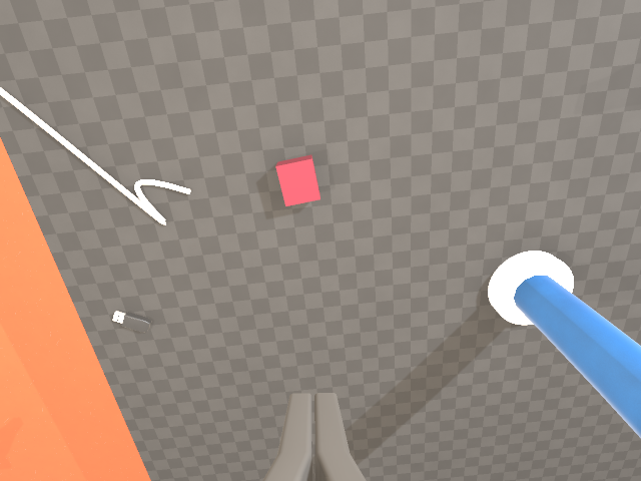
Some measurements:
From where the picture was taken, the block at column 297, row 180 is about 33.1 cm away.
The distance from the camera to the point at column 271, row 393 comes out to 46.5 cm.
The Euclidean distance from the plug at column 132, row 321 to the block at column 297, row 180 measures 25.9 cm.
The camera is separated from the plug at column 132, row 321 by 40.4 cm.
